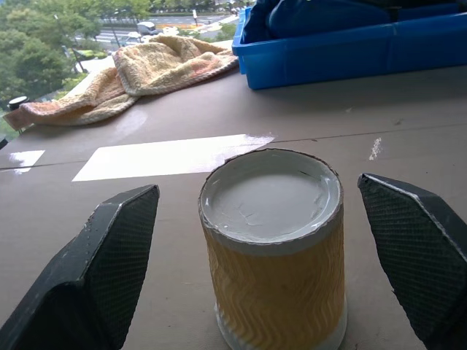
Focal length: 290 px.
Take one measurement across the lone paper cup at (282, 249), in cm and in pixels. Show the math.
Physical span ≈ 4.9 cm
Edges: (208, 252), (343, 247)
Span in pixels = √((343 − 208)² + (252 − 247)²) = 135 px
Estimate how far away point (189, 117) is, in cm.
35.5
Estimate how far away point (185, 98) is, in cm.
41.4
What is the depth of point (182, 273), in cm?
15.9
